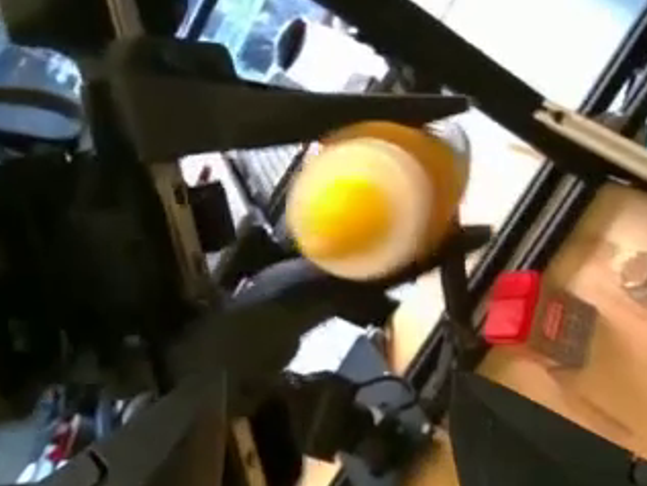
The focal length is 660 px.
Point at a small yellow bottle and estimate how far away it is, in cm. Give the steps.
Pixel: (376, 192)
Edges: (377, 123), (377, 278)
Size in the image = 278 − 123 = 155 px
Actual size ≈ 3.5 cm
Depth = focal length × actual size ÷ size in the image = 660 × 3.5 ÷ 155 = 14.9 cm
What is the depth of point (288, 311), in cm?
16.8
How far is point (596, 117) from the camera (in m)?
0.641
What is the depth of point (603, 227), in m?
0.620
